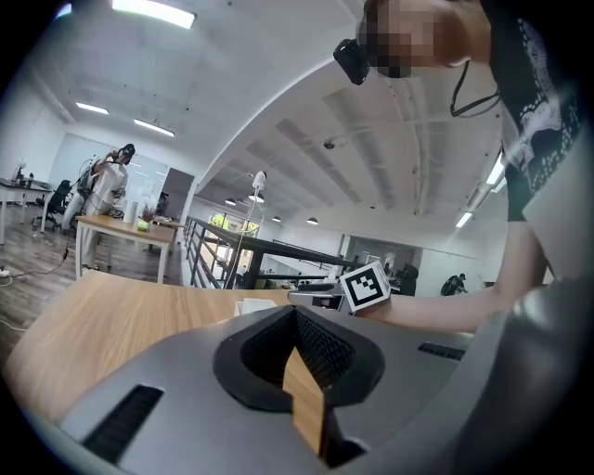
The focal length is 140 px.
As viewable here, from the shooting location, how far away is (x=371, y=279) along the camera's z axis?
0.212m

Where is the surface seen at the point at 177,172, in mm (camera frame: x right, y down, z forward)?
(-3683, -2078, 3407)

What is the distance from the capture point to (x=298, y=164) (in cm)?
417.9

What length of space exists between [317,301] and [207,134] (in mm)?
5201

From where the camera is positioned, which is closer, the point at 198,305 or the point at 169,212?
the point at 198,305

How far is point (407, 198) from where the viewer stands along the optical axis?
390.4 cm

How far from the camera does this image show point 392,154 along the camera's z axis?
252.4 cm

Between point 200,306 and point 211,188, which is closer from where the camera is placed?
point 200,306

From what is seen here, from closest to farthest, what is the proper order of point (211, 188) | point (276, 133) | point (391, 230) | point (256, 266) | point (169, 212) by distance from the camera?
point (256, 266) → point (276, 133) → point (169, 212) → point (391, 230) → point (211, 188)

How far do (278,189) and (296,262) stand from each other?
3.521 m

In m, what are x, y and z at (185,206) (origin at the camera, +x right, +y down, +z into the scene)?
(-3.511, -1.013, 3.765)

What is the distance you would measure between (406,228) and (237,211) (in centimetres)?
704.0

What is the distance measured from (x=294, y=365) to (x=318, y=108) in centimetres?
339.2

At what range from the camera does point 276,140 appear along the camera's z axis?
3309 mm

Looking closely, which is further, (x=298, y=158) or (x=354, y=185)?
(x=354, y=185)

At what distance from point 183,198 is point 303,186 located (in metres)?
4.382

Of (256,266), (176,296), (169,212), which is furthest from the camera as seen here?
(169,212)

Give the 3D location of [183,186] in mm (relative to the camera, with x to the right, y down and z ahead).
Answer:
(-3561, -1634, 3638)

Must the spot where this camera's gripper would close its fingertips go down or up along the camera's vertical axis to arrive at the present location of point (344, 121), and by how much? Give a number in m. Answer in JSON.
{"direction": "up", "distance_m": 2.267}

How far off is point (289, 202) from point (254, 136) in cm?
548.7

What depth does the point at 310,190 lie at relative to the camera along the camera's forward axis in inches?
219.58

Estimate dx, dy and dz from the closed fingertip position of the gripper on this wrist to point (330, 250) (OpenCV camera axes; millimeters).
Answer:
(1434, 470, 5406)

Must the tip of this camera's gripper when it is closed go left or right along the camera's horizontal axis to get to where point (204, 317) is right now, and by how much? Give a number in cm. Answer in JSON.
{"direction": "left", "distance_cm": 28.4}

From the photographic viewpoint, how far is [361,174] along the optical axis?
376.4cm

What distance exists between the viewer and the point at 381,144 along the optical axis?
7.840ft

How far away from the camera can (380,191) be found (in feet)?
13.454

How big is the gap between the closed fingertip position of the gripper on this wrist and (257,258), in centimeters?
80.6
